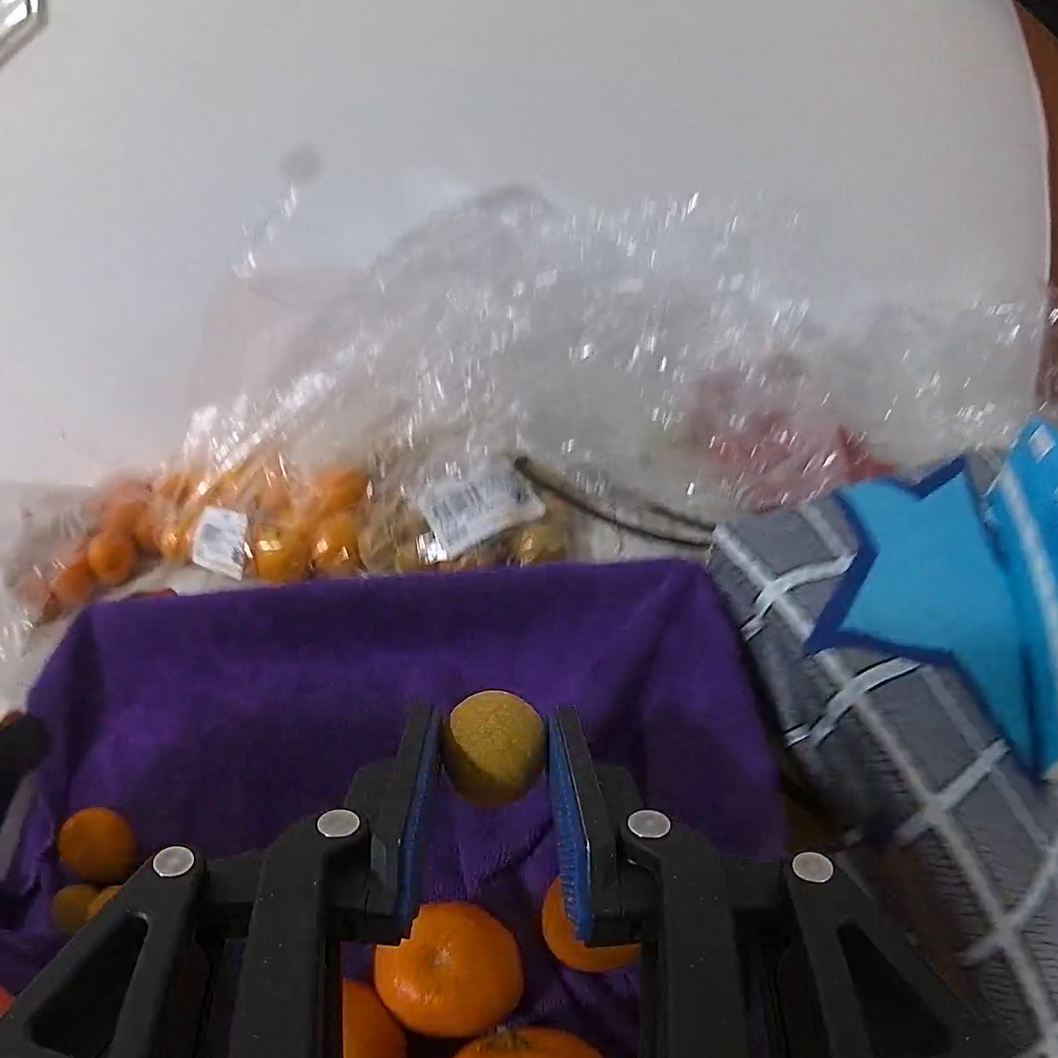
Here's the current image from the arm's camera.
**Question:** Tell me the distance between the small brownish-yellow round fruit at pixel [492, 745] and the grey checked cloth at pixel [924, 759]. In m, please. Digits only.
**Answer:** 0.117

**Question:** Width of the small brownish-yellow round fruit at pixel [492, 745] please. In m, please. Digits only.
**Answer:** 0.020

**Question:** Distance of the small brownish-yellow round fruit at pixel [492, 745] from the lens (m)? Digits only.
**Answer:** 0.101

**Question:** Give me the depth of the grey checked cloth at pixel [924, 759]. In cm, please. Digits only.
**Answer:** 10.6

